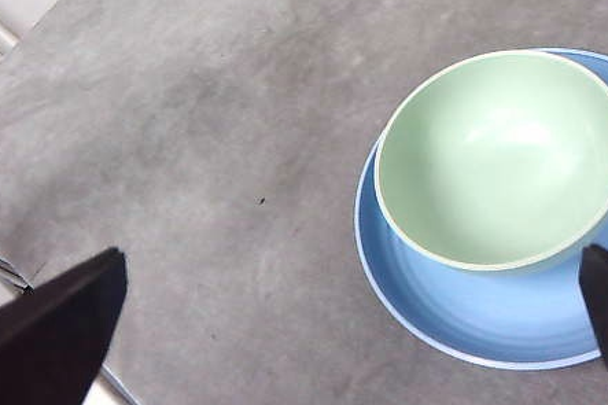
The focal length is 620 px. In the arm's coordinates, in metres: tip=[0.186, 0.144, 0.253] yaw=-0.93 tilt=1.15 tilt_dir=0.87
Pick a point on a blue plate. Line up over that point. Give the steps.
Blue plate: at (508, 321)
Going straight down, the gripper lands: below the picture
Offset right in the picture ≈ -0.018 m
Offset up in the picture ≈ 0.080 m
Picture right, in the arm's axes = (cos(yaw), sin(yaw)) = (cos(-0.93), sin(-0.93)) = (0.598, -0.802)
Picture up, in the arm's axes = (-sin(yaw), cos(yaw)) = (0.802, 0.598)
Move = offset right × picture right + offset up × picture up = -0.018 × (0.598, -0.802) + 0.080 × (0.802, 0.598) = (0.053, 0.062) m
Target = tip + move = (0.186, 0.144) + (0.053, 0.062) = (0.239, 0.206) m
Distance to move = √(0.053² + 0.062²) = 0.082 m
Lined up to begin with (within 0.02 m)? 0.082 ≥ 0.02, so no
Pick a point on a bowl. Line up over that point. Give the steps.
Bowl: at (501, 159)
Going straight down, the gripper lands: below the picture
Offset right in the picture ≈ -0.004 m
Offset up in the picture ≈ 0.179 m
Picture right, in the arm's axes = (cos(yaw), sin(yaw)) = (cos(-0.93), sin(-0.93)) = (0.598, -0.802)
Picture up, in the arm's axes = (-sin(yaw), cos(yaw)) = (0.802, 0.598)
Move = offset right × picture right + offset up × picture up = -0.004 × (0.598, -0.802) + 0.179 × (0.802, 0.598) = (0.141, 0.110) m
Target = tip + move = (0.186, 0.144) + (0.141, 0.110) = (0.327, 0.254) m
Distance to move = √(0.141² + 0.110²) = 0.179 m
Lined up to begin with (within 0.02 m)? 0.179 ≥ 0.02, so no
